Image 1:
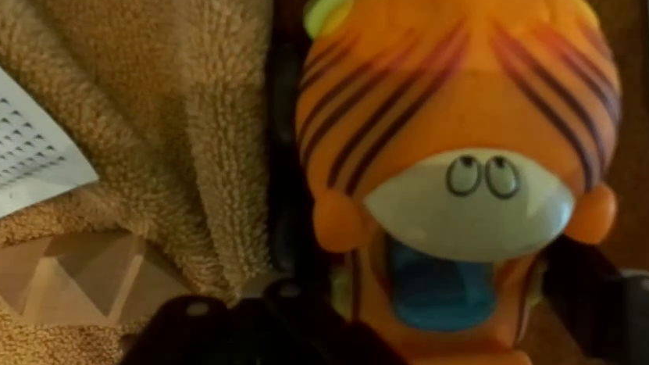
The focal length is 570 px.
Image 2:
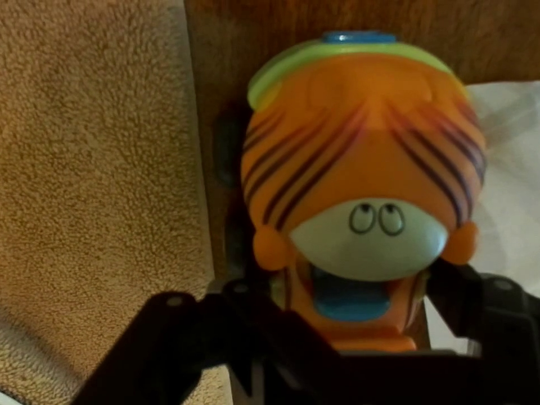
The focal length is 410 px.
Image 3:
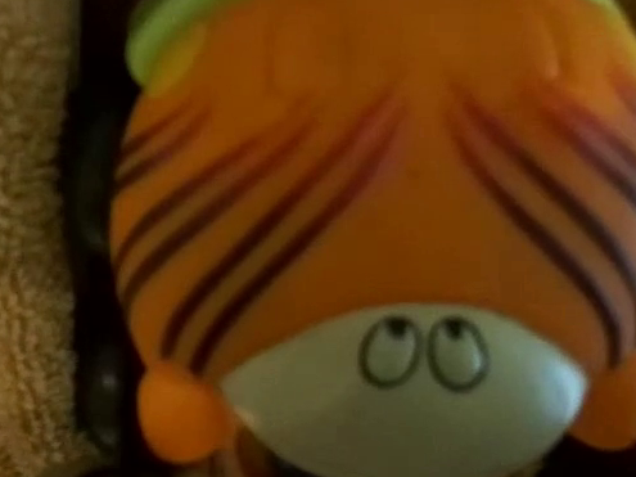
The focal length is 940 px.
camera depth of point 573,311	11.9 centimetres
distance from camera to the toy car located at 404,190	11.4 centimetres
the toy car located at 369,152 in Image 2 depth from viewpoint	11.6 centimetres
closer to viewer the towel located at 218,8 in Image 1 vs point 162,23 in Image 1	the towel located at 218,8 in Image 1
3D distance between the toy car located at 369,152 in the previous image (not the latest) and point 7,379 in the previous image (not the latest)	19.4 centimetres
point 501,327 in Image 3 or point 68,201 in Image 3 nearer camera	point 501,327 in Image 3
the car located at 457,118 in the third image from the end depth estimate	11.2 centimetres
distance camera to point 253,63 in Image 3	11.6 centimetres
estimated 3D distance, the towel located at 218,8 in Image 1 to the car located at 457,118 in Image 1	5.9 centimetres
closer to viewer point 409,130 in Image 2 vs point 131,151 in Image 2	point 409,130 in Image 2
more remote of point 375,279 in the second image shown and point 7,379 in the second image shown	point 7,379 in the second image shown
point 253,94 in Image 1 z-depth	14.0 centimetres
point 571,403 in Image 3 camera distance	12.4 centimetres
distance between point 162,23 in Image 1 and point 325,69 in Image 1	5.4 centimetres
